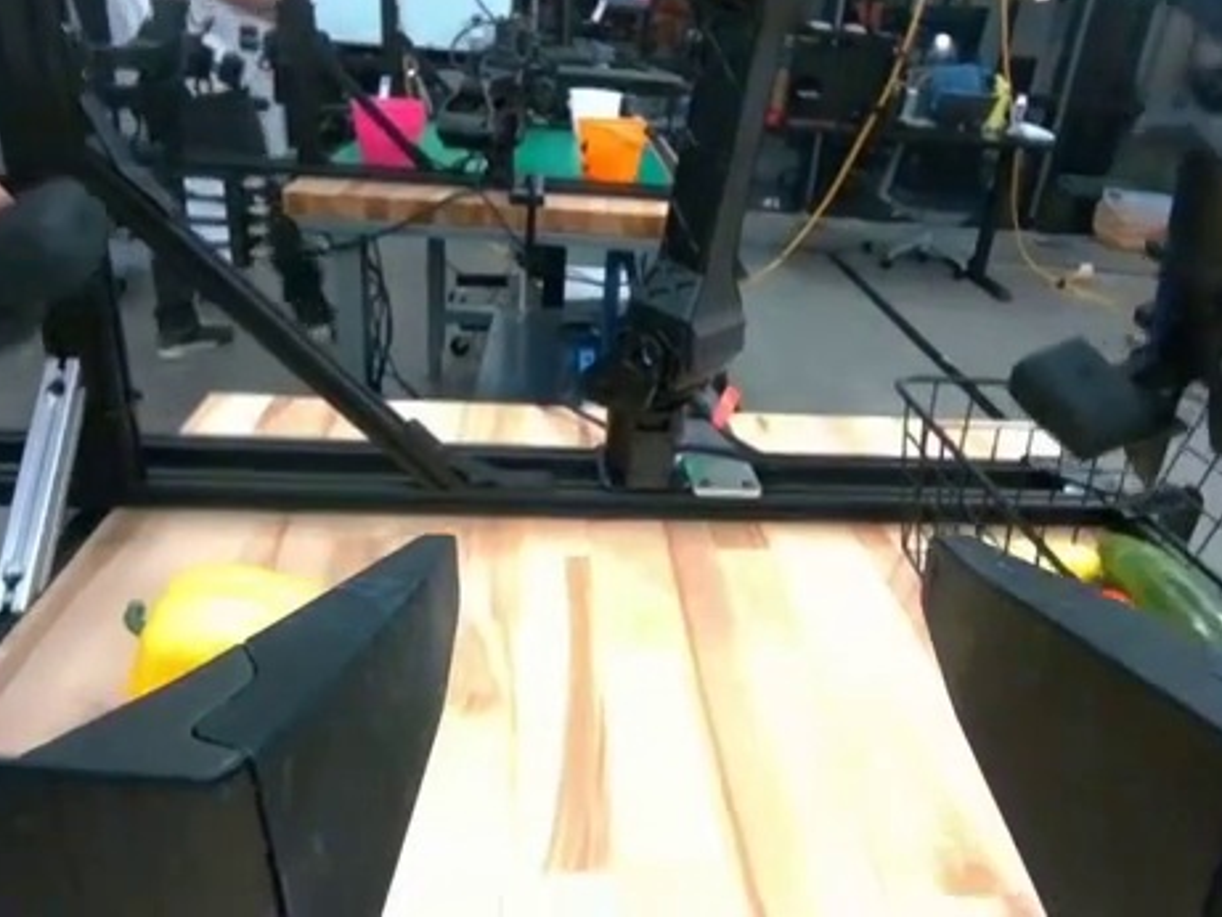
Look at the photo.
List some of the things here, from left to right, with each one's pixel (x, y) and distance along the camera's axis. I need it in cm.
1. yellow bell pepper: [205, 613]; 38.5 cm
2. pink cup: [409, 115]; 170.2 cm
3. white cup: [584, 102]; 184.0 cm
4. orange cup: [611, 149]; 170.5 cm
5. office chair: [902, 112]; 404.3 cm

